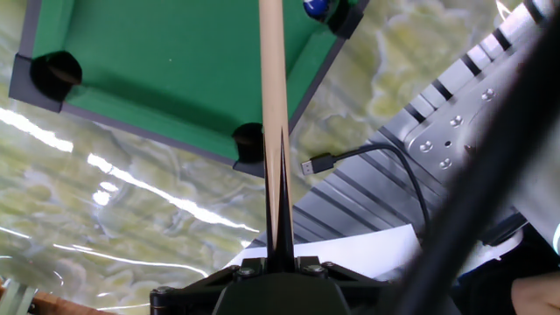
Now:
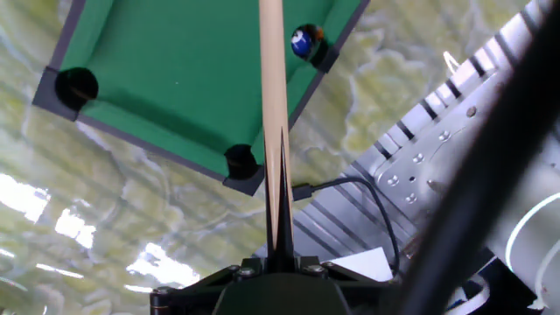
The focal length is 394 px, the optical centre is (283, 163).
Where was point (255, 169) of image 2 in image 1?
hidden
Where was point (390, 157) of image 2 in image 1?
[424, 120]
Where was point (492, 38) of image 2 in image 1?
out of view
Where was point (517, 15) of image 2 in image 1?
out of view
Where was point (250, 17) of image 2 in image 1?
out of view
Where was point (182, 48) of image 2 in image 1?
out of view
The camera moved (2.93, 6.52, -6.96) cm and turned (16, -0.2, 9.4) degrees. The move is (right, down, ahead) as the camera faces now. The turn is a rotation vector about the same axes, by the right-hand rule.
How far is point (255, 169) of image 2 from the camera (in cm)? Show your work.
In image 1: hidden, so can't triangulate
Depth ≈ 45.3 cm
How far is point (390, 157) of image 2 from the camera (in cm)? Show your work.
In image 1: (424, 120)
Lens distortion: small
With the camera's turn undone = (424, 120) rotated by (-16, 0.2, -9.4) degrees = (426, 208)
Parallax in y = 208 - 157 = 51 px
Pixels from centre = 208 - 163 = 45 px
Depth = (focal length × move down - pixels from centre × move ahead) / parallax = (394 × 6.52 - 45 × (-6.96)) / 51 = (2568.88 - (-313.2)) / 51 = 2882.08 / 51 = 56.5 cm
